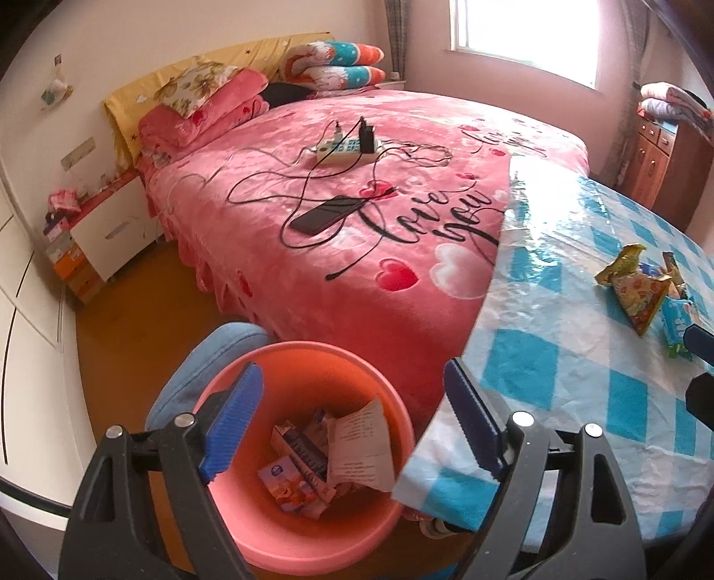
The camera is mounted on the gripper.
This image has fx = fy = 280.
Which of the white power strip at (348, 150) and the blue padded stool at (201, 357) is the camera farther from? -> white power strip
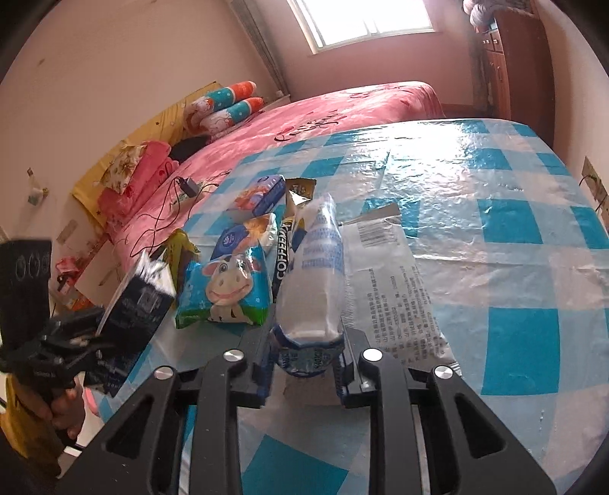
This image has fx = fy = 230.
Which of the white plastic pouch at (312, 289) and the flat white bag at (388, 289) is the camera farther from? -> flat white bag
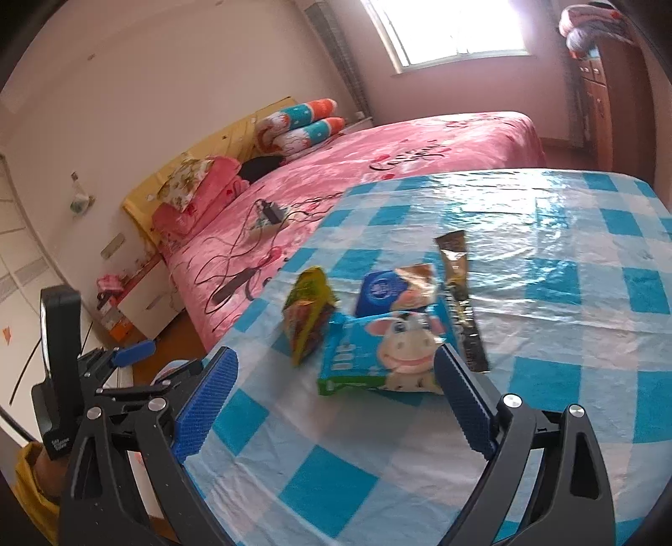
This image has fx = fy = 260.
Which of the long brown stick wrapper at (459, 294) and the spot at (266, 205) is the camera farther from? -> spot at (266, 205)
